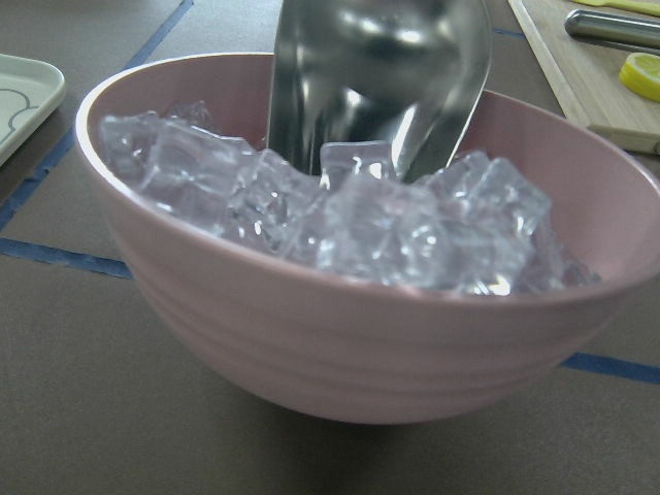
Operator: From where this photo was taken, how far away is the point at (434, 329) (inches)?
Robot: 4.0
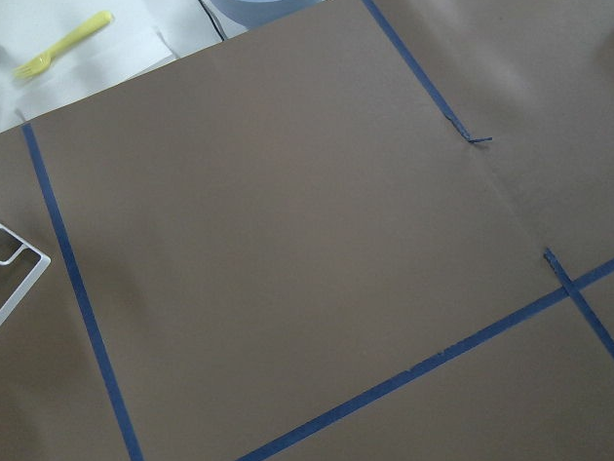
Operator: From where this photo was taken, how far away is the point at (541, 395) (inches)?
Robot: 14.9
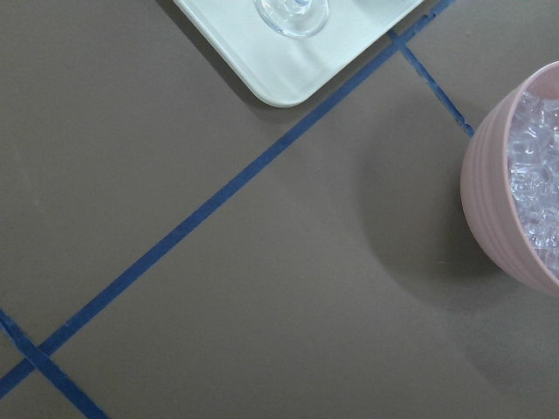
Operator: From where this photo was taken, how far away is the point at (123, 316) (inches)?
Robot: 11.3
